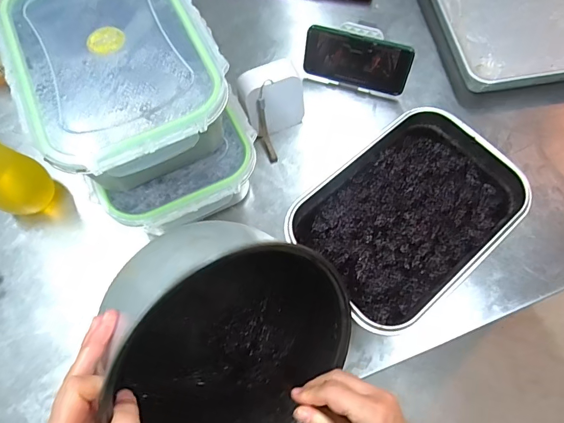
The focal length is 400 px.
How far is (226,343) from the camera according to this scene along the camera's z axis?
0.47 meters

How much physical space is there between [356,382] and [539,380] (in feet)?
4.29

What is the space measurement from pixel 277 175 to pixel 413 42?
1.173ft

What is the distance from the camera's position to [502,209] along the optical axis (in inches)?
19.94

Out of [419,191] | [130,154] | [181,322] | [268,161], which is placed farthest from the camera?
[268,161]

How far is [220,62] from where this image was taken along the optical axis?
0.43m

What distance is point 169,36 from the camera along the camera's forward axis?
0.44m

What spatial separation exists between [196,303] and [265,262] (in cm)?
9.0

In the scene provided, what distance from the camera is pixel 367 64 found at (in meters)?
0.61

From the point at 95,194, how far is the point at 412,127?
1.370 ft

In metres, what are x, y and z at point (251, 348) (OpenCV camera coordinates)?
(-0.034, 0.157, 0.457)

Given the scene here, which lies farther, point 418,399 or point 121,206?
point 418,399

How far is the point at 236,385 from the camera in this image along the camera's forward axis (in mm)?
465

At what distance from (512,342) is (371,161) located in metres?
1.18

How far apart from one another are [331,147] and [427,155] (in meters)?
0.15

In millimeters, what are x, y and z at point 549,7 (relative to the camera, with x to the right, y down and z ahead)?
(512, -390, 736)

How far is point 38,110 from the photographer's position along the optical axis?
0.41 m

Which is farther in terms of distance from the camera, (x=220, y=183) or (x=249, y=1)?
(x=249, y=1)

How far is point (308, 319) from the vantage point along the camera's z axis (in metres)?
0.45

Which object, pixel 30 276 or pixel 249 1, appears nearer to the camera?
pixel 30 276

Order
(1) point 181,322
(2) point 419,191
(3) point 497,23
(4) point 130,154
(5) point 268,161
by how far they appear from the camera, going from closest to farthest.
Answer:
1. (4) point 130,154
2. (1) point 181,322
3. (2) point 419,191
4. (5) point 268,161
5. (3) point 497,23

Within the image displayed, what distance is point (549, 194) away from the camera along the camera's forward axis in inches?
22.55

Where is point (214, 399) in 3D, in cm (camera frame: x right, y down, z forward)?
(-7.7, 21.6, 46.0)
